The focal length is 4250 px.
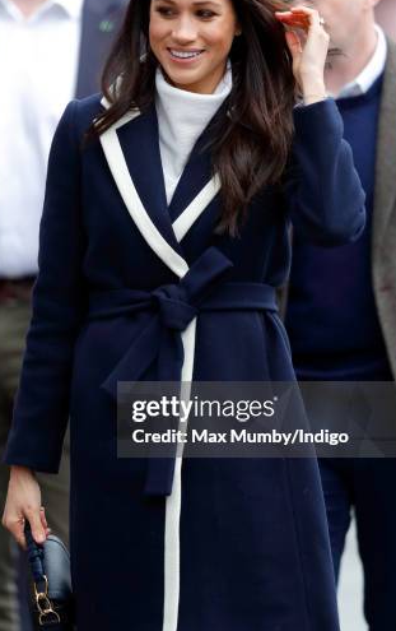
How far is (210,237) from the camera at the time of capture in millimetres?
8366

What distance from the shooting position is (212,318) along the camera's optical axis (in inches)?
330

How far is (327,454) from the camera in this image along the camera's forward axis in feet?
33.8

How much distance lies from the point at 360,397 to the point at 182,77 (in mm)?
1981

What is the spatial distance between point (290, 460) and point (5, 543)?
342 centimetres

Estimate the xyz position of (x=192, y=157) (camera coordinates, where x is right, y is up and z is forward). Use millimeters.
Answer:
(-10, 313, 8428)

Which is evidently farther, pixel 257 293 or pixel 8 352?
pixel 8 352

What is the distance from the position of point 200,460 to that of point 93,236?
51 centimetres

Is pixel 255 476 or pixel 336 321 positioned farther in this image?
pixel 336 321

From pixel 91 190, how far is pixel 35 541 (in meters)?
0.72

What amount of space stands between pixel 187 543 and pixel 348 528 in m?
2.20

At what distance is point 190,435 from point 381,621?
7.07 feet

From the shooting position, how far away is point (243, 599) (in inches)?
325

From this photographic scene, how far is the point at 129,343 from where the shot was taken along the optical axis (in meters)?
8.36

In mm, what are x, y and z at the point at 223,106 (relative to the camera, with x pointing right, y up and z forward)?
(51, 416, 8482)

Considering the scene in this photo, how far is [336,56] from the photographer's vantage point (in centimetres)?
933

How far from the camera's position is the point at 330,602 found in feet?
27.5

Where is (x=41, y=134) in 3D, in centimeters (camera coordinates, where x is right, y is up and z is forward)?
(-42, 49, 1141)

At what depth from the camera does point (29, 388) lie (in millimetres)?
8657

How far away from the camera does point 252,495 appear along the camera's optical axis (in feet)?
27.2

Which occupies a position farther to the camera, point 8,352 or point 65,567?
point 8,352
